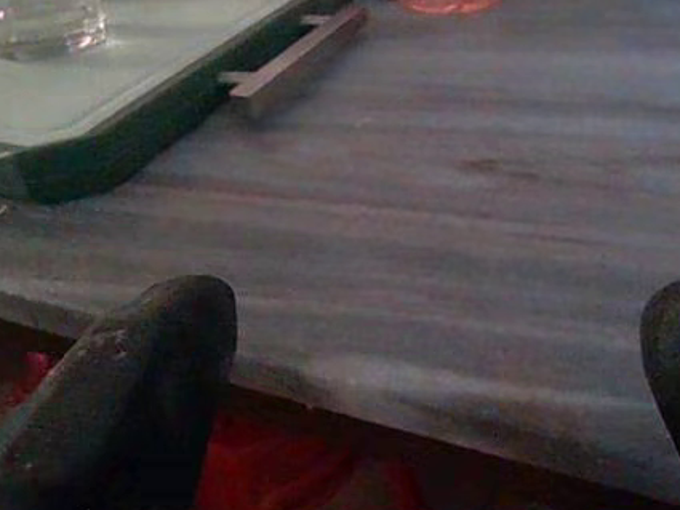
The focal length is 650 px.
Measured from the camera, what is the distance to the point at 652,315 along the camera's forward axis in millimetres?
99

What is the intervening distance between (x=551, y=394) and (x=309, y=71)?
20.4 centimetres

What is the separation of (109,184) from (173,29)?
0.368 feet

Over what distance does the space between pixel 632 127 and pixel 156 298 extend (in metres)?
0.205

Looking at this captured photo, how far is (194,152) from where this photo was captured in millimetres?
249

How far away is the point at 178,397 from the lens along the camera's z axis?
7.9 cm

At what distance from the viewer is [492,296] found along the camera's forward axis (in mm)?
170

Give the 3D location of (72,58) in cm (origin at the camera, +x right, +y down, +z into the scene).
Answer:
(-11.2, -8.3, 29.0)

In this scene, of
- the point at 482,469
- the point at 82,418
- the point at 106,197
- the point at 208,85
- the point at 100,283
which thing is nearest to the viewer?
the point at 82,418

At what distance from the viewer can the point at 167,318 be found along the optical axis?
8.2 centimetres

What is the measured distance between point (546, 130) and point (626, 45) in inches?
4.00

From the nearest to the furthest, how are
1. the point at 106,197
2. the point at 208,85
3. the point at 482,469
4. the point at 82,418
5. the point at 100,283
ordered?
1. the point at 82,418
2. the point at 482,469
3. the point at 100,283
4. the point at 106,197
5. the point at 208,85

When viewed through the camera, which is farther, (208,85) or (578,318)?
(208,85)

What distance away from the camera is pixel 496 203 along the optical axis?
0.204 metres

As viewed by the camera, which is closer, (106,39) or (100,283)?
(100,283)

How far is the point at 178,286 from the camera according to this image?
0.093 metres

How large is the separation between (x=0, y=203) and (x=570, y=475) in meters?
0.200

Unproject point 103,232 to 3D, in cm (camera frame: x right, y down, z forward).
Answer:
(-7.3, -0.7, 21.2)

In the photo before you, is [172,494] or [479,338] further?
[479,338]

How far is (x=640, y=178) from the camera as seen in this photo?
8.17 inches

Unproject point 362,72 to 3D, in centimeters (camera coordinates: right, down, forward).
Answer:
(1.1, -8.2, 29.6)

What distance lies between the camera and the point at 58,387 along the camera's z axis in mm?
69
